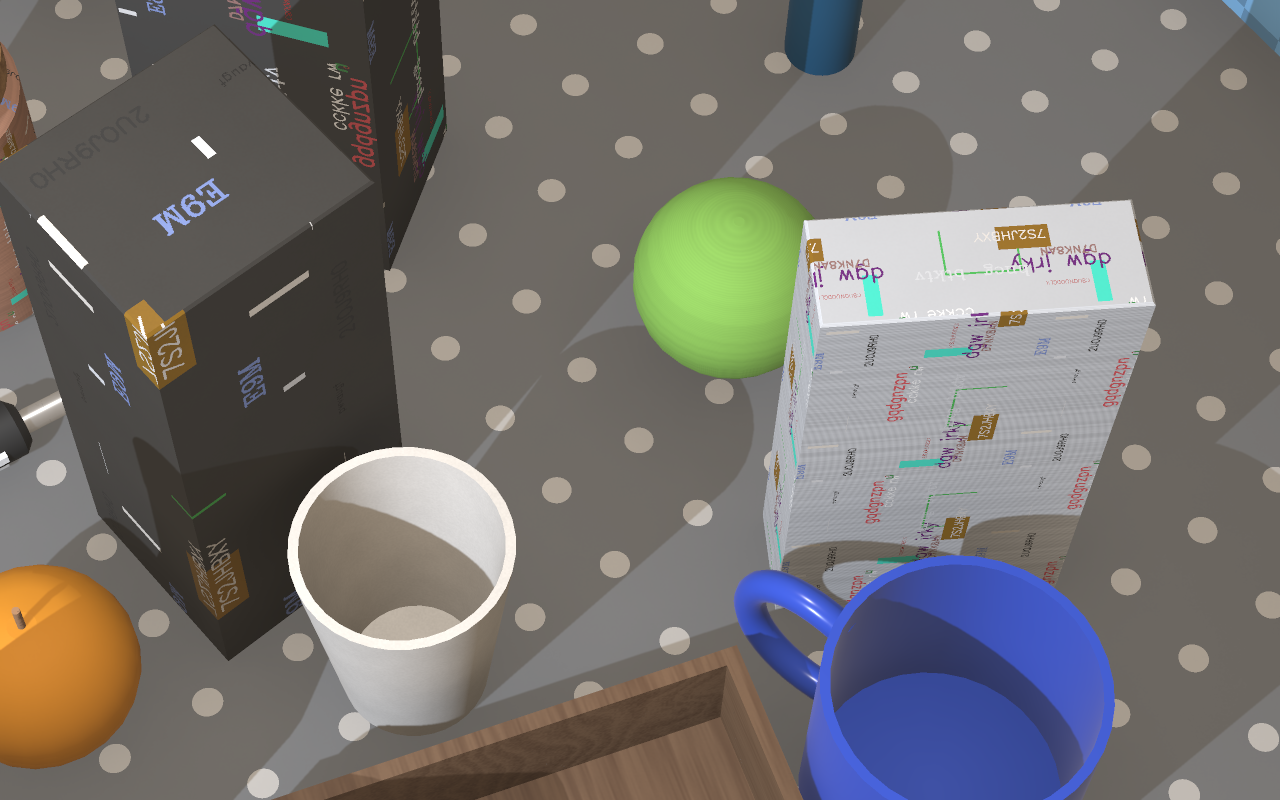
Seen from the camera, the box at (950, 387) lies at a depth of 74.8 cm.
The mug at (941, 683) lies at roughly 84.7 cm from the camera.
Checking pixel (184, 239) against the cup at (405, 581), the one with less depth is pixel (184, 239).
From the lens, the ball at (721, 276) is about 85.4 cm away.
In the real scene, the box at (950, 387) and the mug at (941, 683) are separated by 13.6 cm, point to point.
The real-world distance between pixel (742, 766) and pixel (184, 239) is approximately 25.5 cm.
